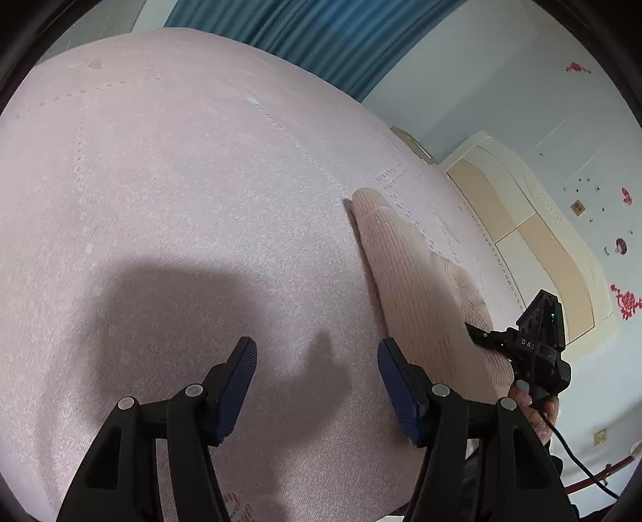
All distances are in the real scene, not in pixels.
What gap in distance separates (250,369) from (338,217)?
0.812 feet

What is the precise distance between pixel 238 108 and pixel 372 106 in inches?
80.62

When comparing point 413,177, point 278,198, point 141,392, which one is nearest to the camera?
point 141,392

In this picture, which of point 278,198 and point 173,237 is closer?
point 173,237

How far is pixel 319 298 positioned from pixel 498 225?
157.6 cm

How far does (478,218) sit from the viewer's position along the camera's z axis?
4.510ft

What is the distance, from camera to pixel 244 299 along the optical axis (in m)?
0.175

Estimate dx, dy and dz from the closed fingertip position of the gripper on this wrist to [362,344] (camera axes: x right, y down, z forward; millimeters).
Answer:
(42, 25, 88)

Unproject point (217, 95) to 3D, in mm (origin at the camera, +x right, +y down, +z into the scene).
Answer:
(-176, -324, 320)

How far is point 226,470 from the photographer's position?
10.5cm

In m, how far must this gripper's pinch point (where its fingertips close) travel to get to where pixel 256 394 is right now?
0.057

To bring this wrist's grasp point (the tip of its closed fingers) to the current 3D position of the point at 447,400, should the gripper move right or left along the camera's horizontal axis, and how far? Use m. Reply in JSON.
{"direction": "right", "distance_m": 0.042}

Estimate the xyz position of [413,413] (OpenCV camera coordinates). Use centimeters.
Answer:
(3.0, 4.2, 6.5)

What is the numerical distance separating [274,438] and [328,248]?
0.632 ft

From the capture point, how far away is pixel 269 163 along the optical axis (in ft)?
0.939

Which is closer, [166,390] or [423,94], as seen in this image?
[166,390]

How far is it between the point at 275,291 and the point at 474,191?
1792mm

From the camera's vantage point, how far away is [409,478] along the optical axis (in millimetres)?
164

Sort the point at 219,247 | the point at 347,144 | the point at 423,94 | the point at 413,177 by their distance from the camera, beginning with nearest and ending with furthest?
1. the point at 219,247
2. the point at 347,144
3. the point at 413,177
4. the point at 423,94

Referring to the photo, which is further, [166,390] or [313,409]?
[313,409]

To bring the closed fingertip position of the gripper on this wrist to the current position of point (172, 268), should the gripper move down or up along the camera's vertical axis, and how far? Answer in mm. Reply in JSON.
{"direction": "up", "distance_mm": 42}

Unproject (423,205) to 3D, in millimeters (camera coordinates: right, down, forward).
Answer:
(302, -209, 633)

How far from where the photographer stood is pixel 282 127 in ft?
1.241

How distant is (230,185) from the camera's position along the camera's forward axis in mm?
225

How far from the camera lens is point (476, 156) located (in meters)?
1.416

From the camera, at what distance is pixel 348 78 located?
1553mm

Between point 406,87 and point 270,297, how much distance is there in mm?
2417
